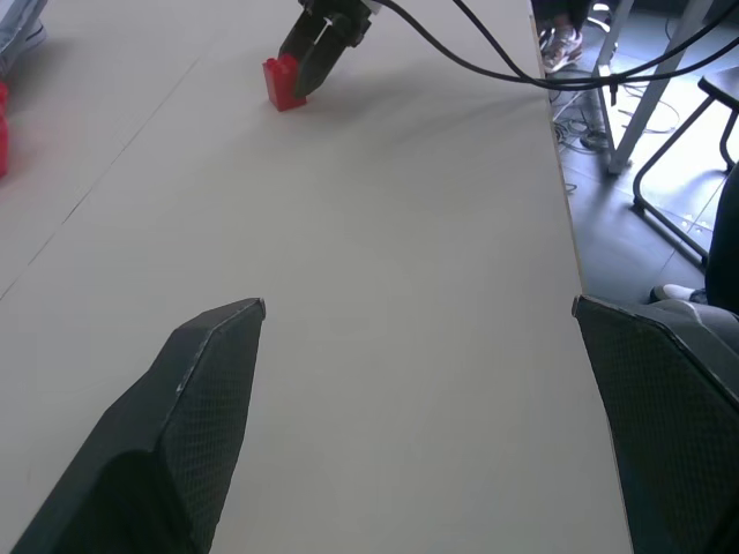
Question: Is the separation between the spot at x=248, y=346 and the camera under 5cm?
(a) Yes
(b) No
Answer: b

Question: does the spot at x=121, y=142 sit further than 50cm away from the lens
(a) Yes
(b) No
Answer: b

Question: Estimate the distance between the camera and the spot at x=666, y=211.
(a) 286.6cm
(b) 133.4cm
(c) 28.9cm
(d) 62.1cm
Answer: b

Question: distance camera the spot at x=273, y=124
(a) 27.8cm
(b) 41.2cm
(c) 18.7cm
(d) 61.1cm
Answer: b

